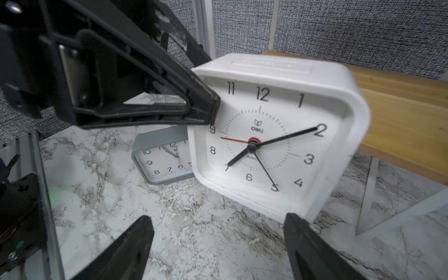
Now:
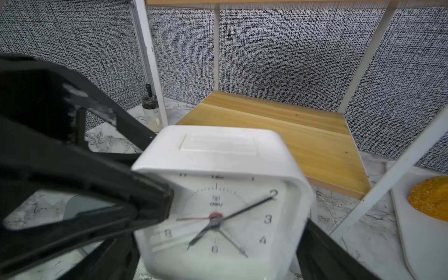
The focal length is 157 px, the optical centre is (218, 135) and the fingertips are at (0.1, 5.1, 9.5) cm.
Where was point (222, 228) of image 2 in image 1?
[259, 155]
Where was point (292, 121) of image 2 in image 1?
[362, 87]
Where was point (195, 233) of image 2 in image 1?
[234, 155]
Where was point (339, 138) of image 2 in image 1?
[434, 111]
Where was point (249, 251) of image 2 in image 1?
[282, 191]
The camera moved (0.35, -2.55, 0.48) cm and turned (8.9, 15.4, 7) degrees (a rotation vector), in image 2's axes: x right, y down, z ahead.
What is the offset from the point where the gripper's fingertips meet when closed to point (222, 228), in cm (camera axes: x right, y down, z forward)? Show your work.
Match in image 1: (259, 155)
Lens distortion: small, but non-square pixels can throw off triangulation
Depth by eye ~ 8.3 cm
Right of the camera ~ 0.2 cm
Down from the camera ~ 4.6 cm
Offset = (right, down, depth) - fingertips = (0.2, 4.6, 8.3) - (0.1, 5.1, 9.5) = (0.1, -0.5, -1.2) cm
Between the fingers? yes
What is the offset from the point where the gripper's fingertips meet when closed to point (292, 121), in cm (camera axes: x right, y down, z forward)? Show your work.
Match in image 1: (362, 87)
Lens distortion: small, but non-square pixels can throw off triangulation
Depth by eye ~ 30.2 cm
Right of the camera ~ 14.3 cm
Down from the camera ~ -2.5 cm
Offset = (right, down, depth) - fingertips = (14.3, -2.5, 30.2) - (0.1, 5.1, 9.5) = (14.2, -7.6, 20.7) cm
Between the fingers? no
